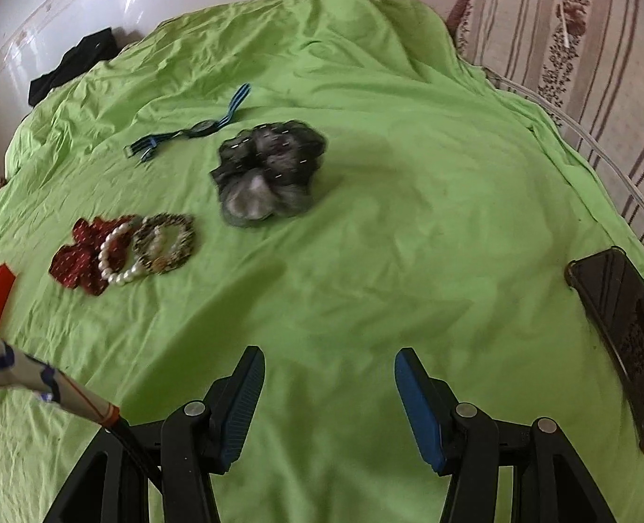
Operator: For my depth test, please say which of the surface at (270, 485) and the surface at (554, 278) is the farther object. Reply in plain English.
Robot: The more distant is the surface at (554, 278).
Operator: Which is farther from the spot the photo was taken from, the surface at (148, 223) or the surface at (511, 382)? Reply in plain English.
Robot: It would be the surface at (148, 223).
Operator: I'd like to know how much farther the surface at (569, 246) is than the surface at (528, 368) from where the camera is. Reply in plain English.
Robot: The surface at (569, 246) is farther by 5.1 cm.
